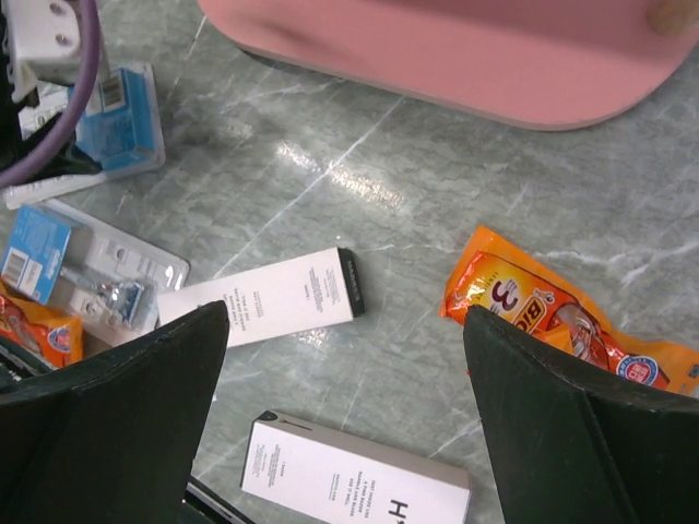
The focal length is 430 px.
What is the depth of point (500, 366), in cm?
10.9
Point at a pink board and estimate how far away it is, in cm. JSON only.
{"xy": [535, 64], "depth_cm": 29.5}
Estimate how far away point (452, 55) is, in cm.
31.0
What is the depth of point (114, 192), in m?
0.413
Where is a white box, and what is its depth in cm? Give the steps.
Position in the image: (309, 292)
Edges: (253, 270), (268, 337)
Size in pixels = sqrt((268 - 253)**2 + (337 - 270)**2) = 69 px
Actual size ~ 5.3 cm
Depth = focal length * actual size / size in pixels = 430 * 5.3 / 69 = 33.0 cm
